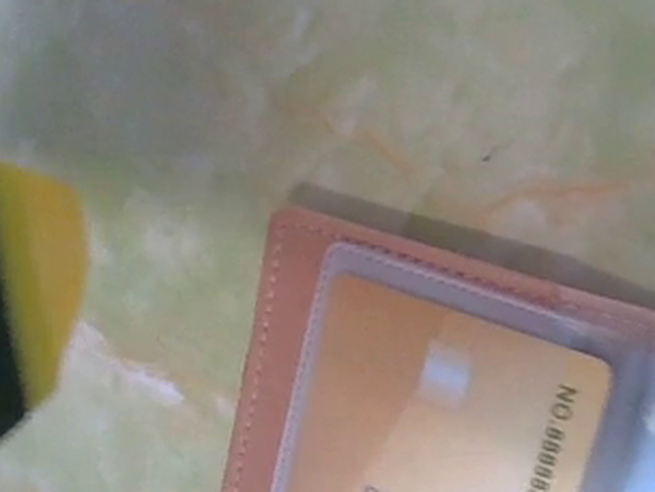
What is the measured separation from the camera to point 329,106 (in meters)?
0.165

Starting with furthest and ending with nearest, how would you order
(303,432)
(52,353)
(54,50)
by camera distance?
(54,50)
(303,432)
(52,353)

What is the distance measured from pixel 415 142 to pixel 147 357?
0.079 m

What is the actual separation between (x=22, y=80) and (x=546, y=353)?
14.2cm

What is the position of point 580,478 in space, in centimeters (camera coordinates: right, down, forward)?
(4.0, 3.7, 12.7)

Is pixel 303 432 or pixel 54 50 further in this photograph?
pixel 54 50

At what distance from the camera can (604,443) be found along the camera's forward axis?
4.90 inches

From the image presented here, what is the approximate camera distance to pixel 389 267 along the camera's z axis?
150mm

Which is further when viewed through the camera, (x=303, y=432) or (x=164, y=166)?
(x=164, y=166)

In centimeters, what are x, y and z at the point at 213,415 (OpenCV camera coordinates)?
(-2.4, 3.6, 18.0)

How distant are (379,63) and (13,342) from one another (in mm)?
79

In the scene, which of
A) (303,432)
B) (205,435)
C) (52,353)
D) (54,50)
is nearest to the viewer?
(52,353)

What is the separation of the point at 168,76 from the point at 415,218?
0.066m

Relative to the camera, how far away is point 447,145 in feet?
0.493

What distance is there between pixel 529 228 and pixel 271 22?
0.067m

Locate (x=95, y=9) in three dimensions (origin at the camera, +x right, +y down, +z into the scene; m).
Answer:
(-0.049, -0.050, 0.199)

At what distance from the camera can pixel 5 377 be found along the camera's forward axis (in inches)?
4.79

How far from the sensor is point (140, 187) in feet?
0.629

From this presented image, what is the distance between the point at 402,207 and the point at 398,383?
3.2cm

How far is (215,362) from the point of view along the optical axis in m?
0.180

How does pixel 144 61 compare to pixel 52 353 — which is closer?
pixel 52 353

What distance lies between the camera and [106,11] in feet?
0.647

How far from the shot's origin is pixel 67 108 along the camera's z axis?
0.670 ft
